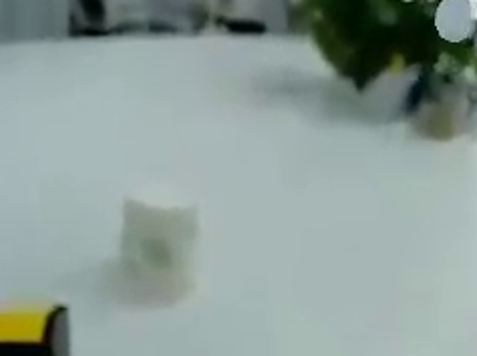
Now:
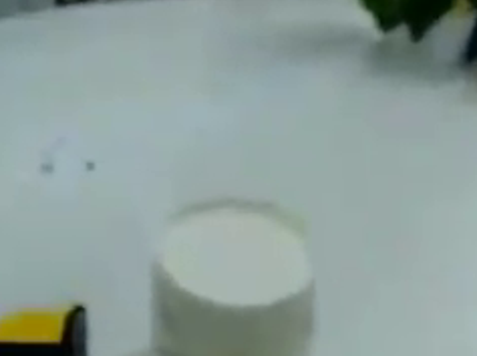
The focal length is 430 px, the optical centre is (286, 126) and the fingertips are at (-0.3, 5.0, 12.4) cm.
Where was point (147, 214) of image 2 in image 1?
[125, 231]
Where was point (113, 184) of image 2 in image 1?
[98, 203]
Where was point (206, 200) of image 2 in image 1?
[176, 221]
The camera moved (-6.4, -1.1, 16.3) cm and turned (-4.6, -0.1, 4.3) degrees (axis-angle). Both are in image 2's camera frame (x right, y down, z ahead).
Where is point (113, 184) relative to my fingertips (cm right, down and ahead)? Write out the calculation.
In image 1: (98, 203)
Lens distortion: too large to triangulate
Depth ≈ 28.5 cm
Right of the camera ≈ -12.2 cm
Down from the camera ≈ 4.1 cm
From the fingertips = (right, down, depth) − fingertips = (-12.2, 4.1, 28.5) − (-0.3, 5.0, 12.4) = (-11.9, -0.9, 16.1) cm
Between the fingers? no
